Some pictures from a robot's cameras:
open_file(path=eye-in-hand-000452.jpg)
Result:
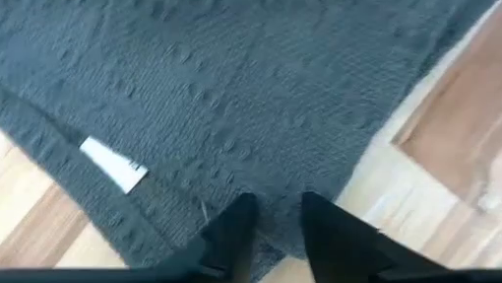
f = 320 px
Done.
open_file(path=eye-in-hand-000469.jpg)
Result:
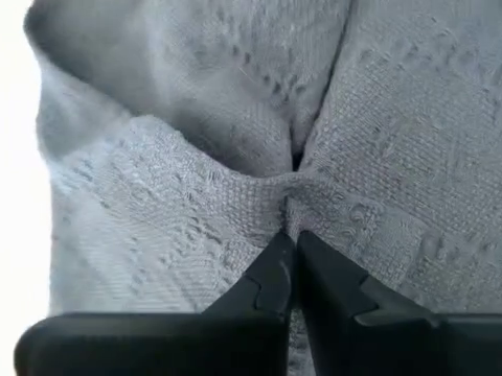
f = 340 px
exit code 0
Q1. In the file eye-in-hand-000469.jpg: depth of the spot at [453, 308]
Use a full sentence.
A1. The z-distance from the camera to the spot at [453, 308] is 0.113 metres.

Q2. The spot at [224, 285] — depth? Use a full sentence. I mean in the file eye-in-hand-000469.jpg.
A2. The spot at [224, 285] sits 0.119 metres from the camera.

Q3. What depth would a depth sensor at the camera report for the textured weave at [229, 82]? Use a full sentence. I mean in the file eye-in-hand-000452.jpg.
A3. From the look of it, the textured weave at [229, 82] is 0.120 metres from the camera.

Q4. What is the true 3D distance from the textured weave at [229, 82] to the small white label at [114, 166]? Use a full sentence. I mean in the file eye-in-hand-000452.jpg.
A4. In the real scene, the textured weave at [229, 82] and the small white label at [114, 166] are separated by 0.054 metres, point to point.

